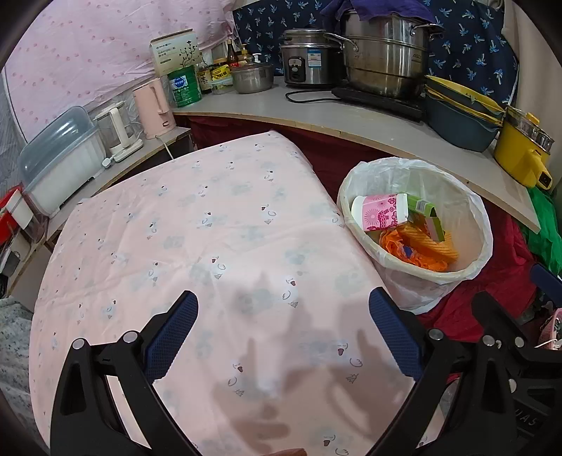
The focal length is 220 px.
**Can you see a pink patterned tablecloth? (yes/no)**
Yes.

